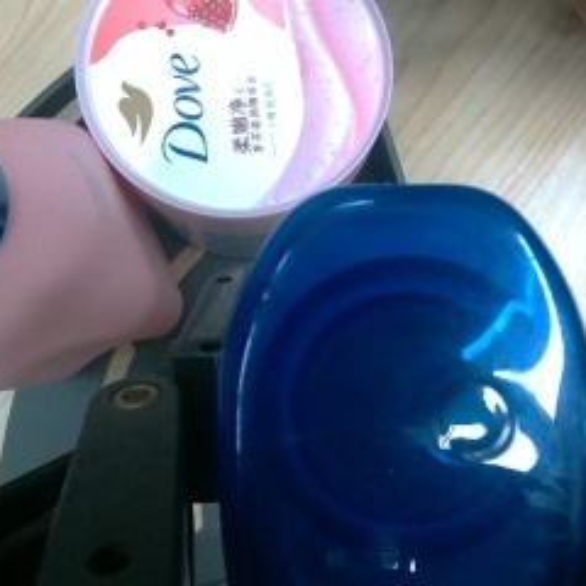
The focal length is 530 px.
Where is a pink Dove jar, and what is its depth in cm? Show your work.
Location: (235, 89)
Edge pixels: (89, 129), (379, 129)
Apparent size = 379 - 89 = 290 px
Physical size ~ 8.6 cm
Depth = focal length * physical size / apparent size = 530 * 8.6 / 290 = 15.7 cm
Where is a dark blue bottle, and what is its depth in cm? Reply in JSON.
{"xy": [406, 428], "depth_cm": 6.7}
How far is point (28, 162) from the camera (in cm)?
12.3
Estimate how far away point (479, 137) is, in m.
0.24
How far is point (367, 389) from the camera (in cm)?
6.9
